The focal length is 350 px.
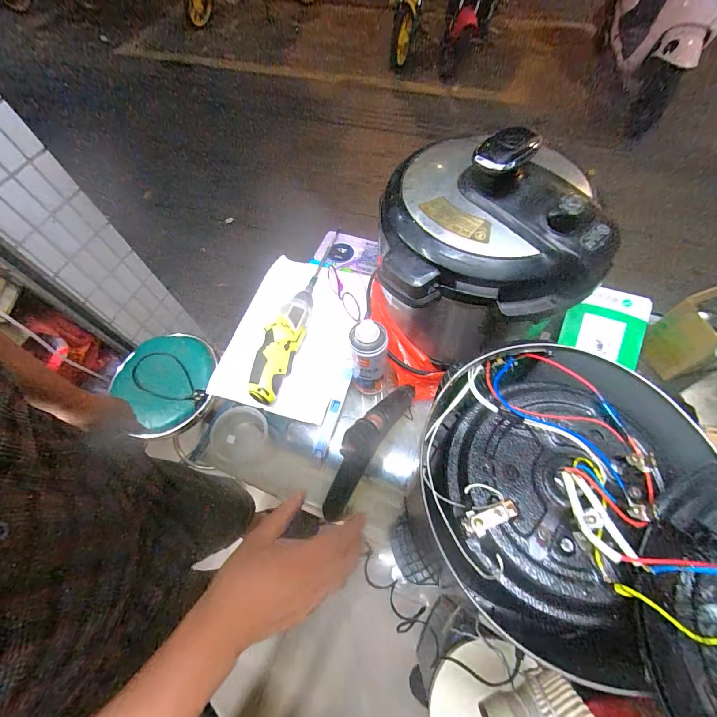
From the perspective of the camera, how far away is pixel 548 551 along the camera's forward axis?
28.4 cm

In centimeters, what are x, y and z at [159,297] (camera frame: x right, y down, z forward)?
(-69.6, -21.4, 124.5)

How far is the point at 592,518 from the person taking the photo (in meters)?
0.27

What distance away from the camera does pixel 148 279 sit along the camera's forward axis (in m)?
1.18

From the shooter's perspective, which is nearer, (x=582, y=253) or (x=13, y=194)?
(x=582, y=253)

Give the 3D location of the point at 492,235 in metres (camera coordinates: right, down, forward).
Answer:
(0.142, -0.130, 0.366)

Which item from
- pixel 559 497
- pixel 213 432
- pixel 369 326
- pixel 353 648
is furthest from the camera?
pixel 353 648

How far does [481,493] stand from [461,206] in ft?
1.00

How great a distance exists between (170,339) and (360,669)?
1.25 m

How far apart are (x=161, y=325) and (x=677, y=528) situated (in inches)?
55.26

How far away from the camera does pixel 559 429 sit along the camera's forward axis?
0.993 ft

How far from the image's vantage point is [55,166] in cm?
84.7

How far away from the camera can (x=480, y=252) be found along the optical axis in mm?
368

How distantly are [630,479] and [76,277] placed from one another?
1.24m

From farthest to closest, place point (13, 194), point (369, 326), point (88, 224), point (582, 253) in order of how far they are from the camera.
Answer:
point (88, 224) → point (13, 194) → point (369, 326) → point (582, 253)

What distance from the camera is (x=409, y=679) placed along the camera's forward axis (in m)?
1.11

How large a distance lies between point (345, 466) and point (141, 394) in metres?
0.84

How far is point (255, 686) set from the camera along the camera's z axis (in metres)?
1.23

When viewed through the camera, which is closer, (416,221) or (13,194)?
(416,221)

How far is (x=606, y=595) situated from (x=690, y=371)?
416mm

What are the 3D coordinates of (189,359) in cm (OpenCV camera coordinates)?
(-48.6, 0.1, 102.4)

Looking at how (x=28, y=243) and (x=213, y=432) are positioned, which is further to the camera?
(x=28, y=243)

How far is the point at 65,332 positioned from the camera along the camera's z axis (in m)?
1.10
